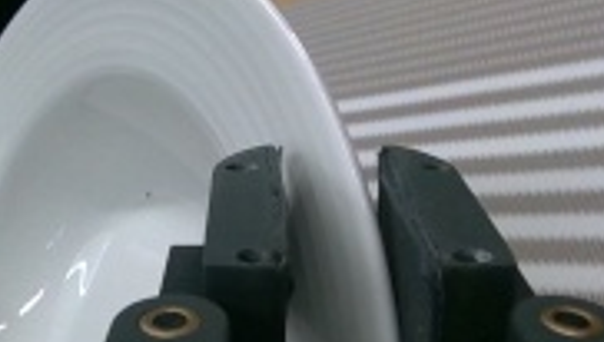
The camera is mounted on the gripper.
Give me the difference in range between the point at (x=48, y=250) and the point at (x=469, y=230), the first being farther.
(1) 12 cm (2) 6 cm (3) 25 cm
(1) 12 cm
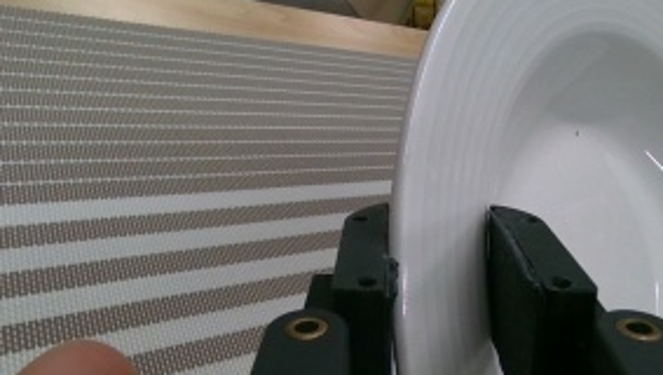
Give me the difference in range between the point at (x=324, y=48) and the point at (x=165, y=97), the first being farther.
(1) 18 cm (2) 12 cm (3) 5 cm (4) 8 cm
(2) 12 cm
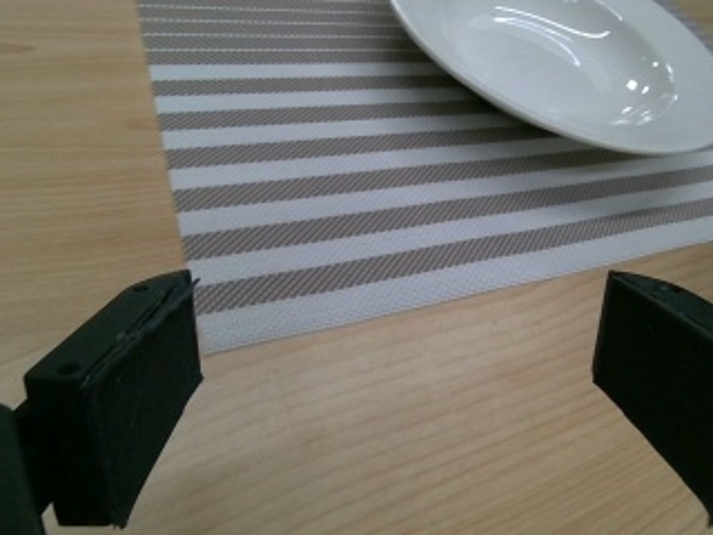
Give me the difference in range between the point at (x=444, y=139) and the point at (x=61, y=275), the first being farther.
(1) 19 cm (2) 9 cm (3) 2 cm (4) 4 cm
(2) 9 cm
